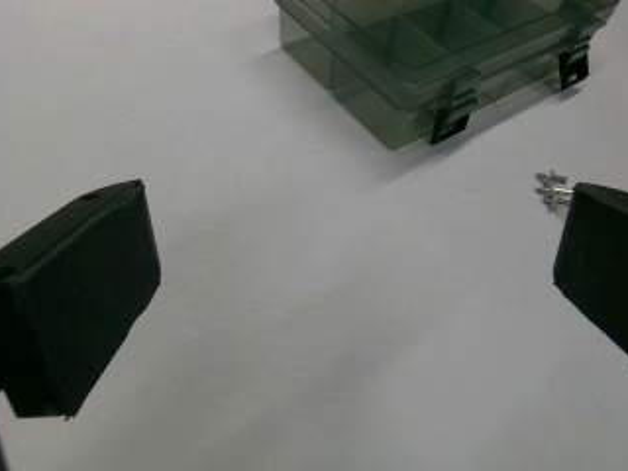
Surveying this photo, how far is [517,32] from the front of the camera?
0.250m

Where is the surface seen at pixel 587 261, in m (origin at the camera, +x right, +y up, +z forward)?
(0.055, -0.005, 0.084)

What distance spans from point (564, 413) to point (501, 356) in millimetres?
32

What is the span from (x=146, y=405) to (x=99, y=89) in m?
0.198

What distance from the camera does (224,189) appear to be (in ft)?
0.746

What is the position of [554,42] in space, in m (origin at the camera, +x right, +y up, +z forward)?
(0.153, 0.123, 0.263)

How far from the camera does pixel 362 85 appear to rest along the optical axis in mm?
246

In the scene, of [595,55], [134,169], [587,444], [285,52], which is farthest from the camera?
[595,55]

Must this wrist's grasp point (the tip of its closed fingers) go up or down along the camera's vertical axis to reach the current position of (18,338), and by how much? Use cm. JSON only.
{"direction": "down", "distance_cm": 1.9}

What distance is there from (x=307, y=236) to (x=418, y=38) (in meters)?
0.142

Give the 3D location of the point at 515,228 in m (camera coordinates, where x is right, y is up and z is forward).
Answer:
(0.108, 0.004, 0.224)

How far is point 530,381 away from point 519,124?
6.74 inches

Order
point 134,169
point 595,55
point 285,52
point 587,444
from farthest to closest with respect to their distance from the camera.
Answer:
point 595,55 → point 285,52 → point 134,169 → point 587,444

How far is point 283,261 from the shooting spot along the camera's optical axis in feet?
0.668

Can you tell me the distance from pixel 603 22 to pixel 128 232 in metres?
0.343

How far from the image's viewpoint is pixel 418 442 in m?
0.162

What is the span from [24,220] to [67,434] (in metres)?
0.107

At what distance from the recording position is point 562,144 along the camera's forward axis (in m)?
0.266

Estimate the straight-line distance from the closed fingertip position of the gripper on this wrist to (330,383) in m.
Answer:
0.091

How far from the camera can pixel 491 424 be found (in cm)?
16.7

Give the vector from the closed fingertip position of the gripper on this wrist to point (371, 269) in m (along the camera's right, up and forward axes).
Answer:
(0.019, -0.021, 0.097)

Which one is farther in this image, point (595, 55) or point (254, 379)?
point (595, 55)

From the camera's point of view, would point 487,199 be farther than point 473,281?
Yes

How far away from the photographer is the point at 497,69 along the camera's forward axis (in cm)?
24.4

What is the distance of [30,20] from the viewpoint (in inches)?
11.87

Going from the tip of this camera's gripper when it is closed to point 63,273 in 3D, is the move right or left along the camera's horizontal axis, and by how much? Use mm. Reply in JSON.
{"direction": "left", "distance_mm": 47}

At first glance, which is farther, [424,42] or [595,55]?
[595,55]
